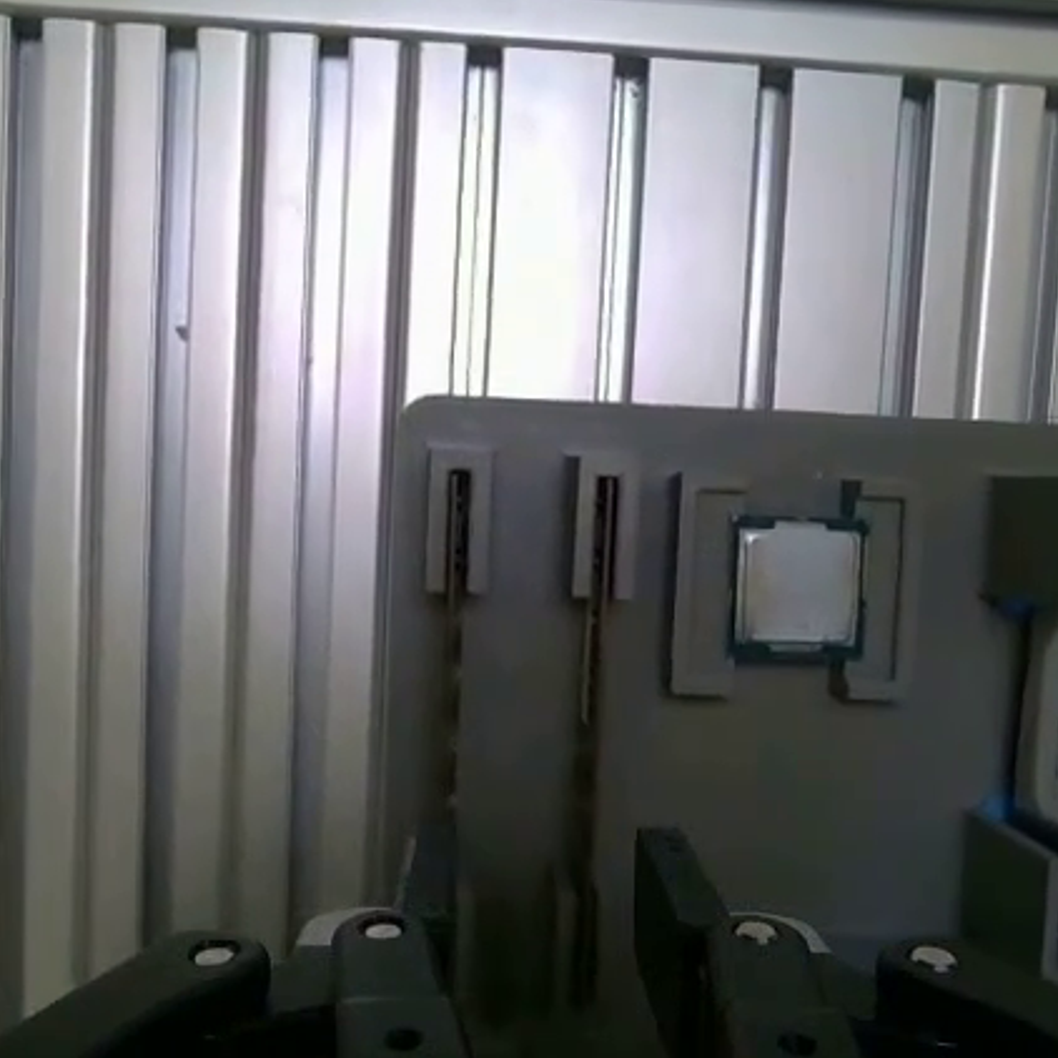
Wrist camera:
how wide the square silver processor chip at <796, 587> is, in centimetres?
3.3 cm.
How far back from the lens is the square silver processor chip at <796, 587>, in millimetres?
254 mm.
